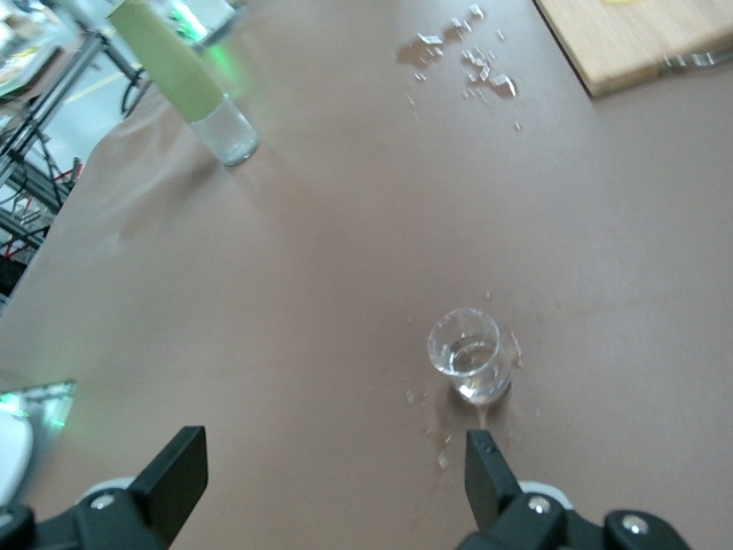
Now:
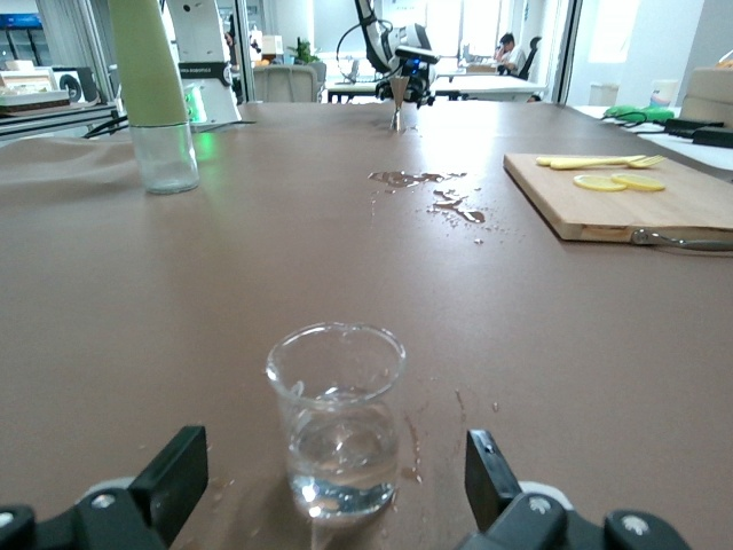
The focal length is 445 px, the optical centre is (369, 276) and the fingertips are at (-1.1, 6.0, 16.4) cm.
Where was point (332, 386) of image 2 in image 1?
[462, 334]
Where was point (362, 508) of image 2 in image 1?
[497, 392]
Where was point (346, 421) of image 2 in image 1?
[474, 347]
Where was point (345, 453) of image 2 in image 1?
[477, 363]
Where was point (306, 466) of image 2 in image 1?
[463, 383]
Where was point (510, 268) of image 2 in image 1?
[551, 155]
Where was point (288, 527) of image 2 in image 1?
[464, 410]
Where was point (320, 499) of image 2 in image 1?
[475, 394]
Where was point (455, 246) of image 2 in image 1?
[499, 143]
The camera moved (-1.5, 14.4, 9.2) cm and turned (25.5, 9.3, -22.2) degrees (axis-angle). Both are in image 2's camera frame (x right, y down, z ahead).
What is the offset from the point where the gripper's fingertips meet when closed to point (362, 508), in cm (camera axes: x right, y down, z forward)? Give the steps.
Match in image 1: (497, 392)
Lens distortion: small
Without the rotation = (497, 392) rotated by (-25.5, -9.3, 22.2) degrees = (336, 679)
Parallax in y = 679 − 508 = 171 px
Pixels from centre = 679 − 276 = 403 px
Depth = (focal length × move down − pixels from centre × move ahead) ÷ parallax = (445 × 14.4 − 403 × 9.2) ÷ 171 = (6408 − 3707.6) ÷ 171 = 2700.4 ÷ 171 = 15.8 cm
Right of the camera = (x − centre x) × depth ÷ focal length = (362 − 369) × 15.8 ÷ 445 = -0.2 cm
Down from the camera = (y − centre y) × depth ÷ focal length = (508 − 276) × 15.8 ÷ 445 = 8.2 cm
Offset = (right, down, depth) − fingertips = (-0.2, 8.2, 15.8) − (-1.1, 6.0, 16.4) = (0.9, 2.2, -0.6) cm
If I closed now, would that point be between the fingertips? no
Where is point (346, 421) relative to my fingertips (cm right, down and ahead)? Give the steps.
Match in image 1: (474, 347)
Lens distortion: small
Without the rotation = (474, 347) rotated by (-25.5, -9.3, 22.2) degrees = (330, 603)
Parallax in y = 603 − 421 = 182 px
Pixels from centre = 603 − 276 = 327 px
Depth = (focal length × move down − pixels from centre × move ahead) ÷ parallax = (445 × 14.4 − 327 × 9.2) ÷ 182 = (6408 − 3008.4) ÷ 182 = 3399.6 ÷ 182 = 18.7 cm
Right of the camera = (x − centre x) × depth ÷ focal length = (346 − 369) × 18.7 ÷ 445 = -1.0 cm
Down from the camera = (y − centre y) × depth ÷ focal length = (421 − 276) × 18.7 ÷ 445 = 6.1 cm
Offset = (right, down, depth) − fingertips = (-1.0, 6.1, 18.7) − (-1.1, 6.0, 16.4) = (0.1, 0.1, 2.3) cm
If I closed now, would that point be between the fingertips? no
